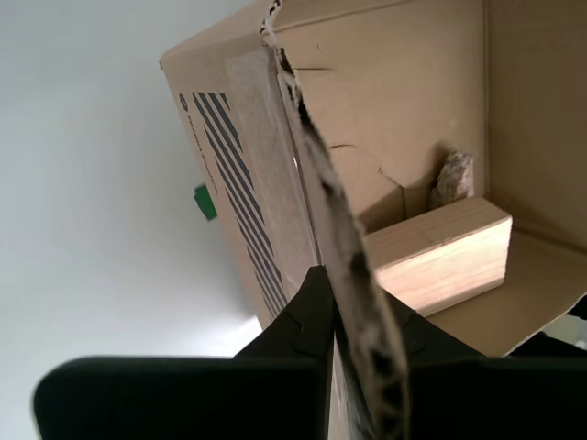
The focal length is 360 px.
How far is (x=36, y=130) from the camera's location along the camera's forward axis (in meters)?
0.198

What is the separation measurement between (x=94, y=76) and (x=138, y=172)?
0.190ft

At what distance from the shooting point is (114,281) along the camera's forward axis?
23.1cm

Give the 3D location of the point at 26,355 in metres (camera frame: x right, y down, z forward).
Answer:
(-0.167, 0.080, 0.219)

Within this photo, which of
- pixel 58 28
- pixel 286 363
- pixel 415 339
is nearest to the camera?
pixel 286 363

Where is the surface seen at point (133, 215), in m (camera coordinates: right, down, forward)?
(-0.105, -0.005, 0.227)

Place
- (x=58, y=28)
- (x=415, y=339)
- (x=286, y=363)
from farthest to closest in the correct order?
(x=58, y=28), (x=415, y=339), (x=286, y=363)

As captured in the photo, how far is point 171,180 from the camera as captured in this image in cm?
23.4

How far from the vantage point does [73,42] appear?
0.645 ft

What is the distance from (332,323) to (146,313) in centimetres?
20.7

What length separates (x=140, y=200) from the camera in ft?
0.746

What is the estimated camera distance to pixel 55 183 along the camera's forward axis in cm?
20.6

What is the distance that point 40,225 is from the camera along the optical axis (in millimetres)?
207

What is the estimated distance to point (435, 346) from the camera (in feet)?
0.201

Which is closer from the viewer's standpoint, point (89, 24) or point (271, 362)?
point (271, 362)

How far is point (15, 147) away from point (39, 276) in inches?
2.93

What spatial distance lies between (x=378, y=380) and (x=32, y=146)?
0.221 meters

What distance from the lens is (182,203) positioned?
24.1 cm

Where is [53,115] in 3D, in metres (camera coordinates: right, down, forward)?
(-0.137, -0.060, 0.199)

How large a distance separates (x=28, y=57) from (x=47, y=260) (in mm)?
112

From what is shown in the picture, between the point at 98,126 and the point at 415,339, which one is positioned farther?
the point at 98,126

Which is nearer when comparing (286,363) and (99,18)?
(286,363)

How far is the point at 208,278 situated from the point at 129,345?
0.221 feet
